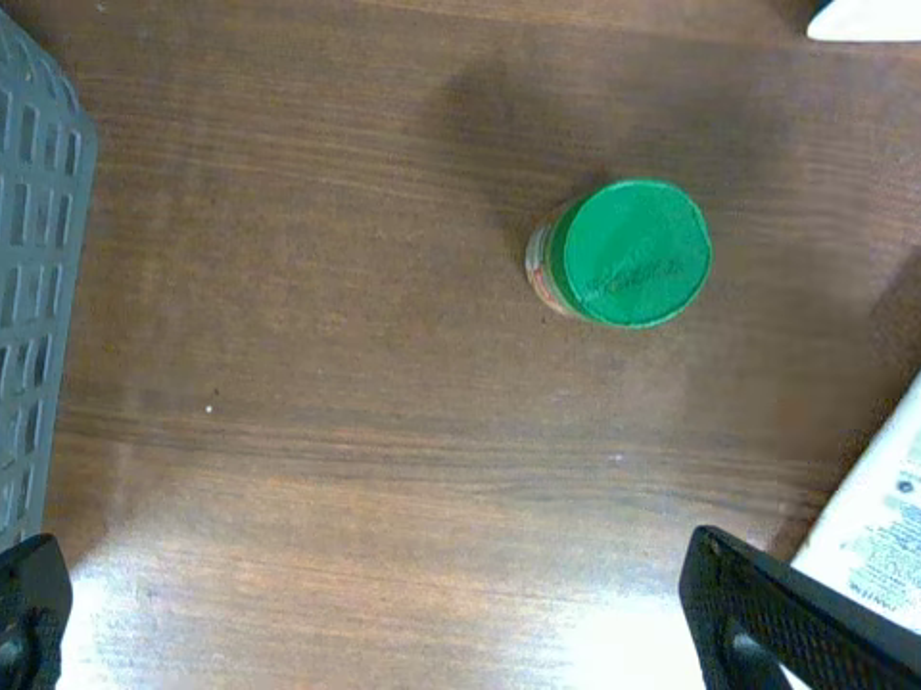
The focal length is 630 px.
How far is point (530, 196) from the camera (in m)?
0.357
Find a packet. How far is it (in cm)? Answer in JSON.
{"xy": [916, 487], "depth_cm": 33.8}
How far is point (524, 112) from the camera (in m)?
0.353
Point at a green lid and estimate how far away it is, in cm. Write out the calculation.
Pixel: (632, 253)
Opposite edges: (549, 253), (710, 253)
Apparent size = 710 - 549 = 161 px
Real size ≈ 7.1 cm
Distance = focal length · real size / apparent size = 630 · 7.1 / 161 = 27.8 cm
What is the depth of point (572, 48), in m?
0.349
